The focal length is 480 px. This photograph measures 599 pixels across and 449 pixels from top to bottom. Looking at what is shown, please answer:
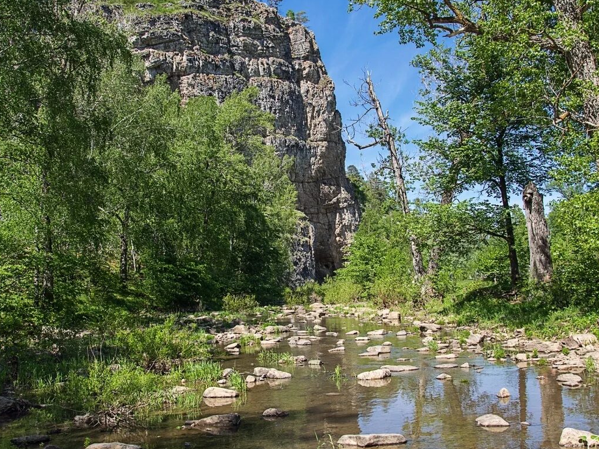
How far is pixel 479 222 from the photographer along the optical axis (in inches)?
744

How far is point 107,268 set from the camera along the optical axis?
26150 millimetres

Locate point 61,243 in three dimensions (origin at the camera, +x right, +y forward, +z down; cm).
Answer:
(-882, 1799, 70)

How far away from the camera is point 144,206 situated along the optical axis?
1062 inches

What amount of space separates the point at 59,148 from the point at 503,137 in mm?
17073

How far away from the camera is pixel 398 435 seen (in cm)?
649

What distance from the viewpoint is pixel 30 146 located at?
1597 cm

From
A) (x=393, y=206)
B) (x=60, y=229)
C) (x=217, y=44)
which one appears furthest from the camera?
(x=217, y=44)

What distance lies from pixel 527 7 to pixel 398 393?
42.0 feet

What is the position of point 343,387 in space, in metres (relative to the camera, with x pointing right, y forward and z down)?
(0.88, 9.64, 3.28)

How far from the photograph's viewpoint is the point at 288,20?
257 ft

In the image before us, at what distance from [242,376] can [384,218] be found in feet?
113

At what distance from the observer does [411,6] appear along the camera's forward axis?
16.2 meters

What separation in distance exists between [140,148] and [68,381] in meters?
20.6

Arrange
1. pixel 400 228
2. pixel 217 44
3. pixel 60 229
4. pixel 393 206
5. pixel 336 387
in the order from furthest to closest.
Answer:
pixel 217 44, pixel 393 206, pixel 400 228, pixel 60 229, pixel 336 387

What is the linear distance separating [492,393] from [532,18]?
10727 millimetres

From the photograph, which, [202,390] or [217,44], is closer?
[202,390]

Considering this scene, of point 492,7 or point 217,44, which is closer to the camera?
point 492,7

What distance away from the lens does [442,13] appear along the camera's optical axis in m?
16.3

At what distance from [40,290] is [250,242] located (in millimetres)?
24020

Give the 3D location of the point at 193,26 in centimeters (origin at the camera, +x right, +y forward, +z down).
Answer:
(-1479, 6711, -2786)

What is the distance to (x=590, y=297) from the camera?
561 inches

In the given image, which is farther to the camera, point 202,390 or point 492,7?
point 492,7
